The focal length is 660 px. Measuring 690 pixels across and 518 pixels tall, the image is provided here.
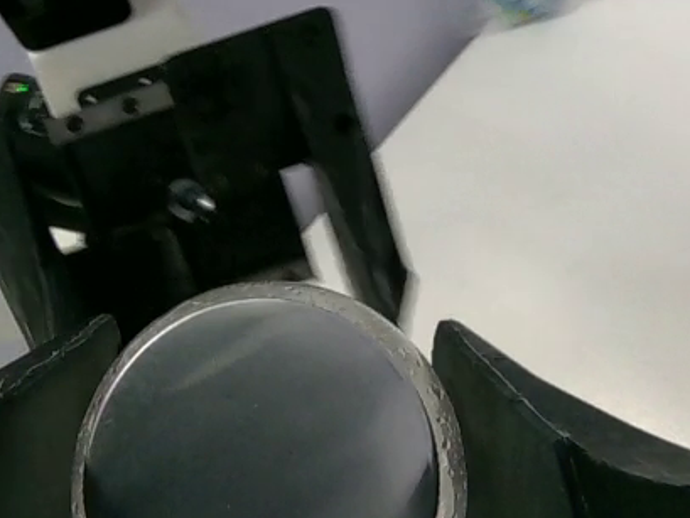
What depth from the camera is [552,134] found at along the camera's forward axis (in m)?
0.703

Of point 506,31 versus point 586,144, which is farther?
point 506,31

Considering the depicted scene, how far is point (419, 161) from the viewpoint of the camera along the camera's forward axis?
0.821m

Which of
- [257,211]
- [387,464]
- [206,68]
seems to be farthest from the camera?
[257,211]

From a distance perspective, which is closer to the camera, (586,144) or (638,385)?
(638,385)

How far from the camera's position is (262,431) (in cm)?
10.5

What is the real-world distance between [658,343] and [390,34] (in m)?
0.552

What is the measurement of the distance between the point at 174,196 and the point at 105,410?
0.135 meters

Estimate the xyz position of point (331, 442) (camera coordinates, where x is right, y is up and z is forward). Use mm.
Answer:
(-2, -29, 105)

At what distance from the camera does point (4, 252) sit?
7.66 inches

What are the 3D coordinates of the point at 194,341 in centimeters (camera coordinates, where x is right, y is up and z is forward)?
(-2.5, -1.4, 10.9)

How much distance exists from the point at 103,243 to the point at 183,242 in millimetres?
28

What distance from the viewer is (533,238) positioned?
643 mm

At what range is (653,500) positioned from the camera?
57mm

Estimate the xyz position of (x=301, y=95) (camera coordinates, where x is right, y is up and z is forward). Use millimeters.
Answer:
(-14, 52, 210)

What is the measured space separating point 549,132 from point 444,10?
0.299m

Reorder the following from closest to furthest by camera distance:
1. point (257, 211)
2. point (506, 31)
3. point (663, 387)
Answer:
point (257, 211) → point (663, 387) → point (506, 31)

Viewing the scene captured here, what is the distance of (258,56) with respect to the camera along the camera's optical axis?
218 mm

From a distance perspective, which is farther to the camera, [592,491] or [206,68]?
[206,68]

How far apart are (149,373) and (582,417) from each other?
0.217ft

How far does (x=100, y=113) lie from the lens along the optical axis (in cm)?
22.1

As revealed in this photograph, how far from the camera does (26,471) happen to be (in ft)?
0.323

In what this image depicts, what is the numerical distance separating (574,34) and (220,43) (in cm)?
65.7
